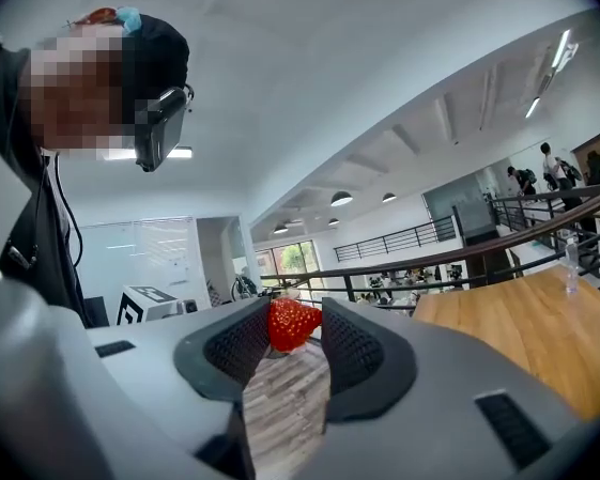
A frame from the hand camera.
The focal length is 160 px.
What's the z-distance of the surface at [429, 199] from the camera?
A: 7.26 meters B: 14.59 meters C: 10.29 meters D: 5.12 meters
-> D
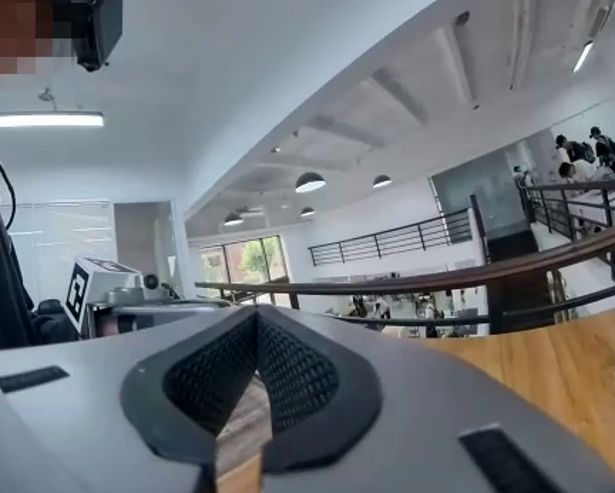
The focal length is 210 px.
What's the z-distance of the surface at [124, 133] from the camera?
A: 3.71 meters B: 2.26 meters
-> B
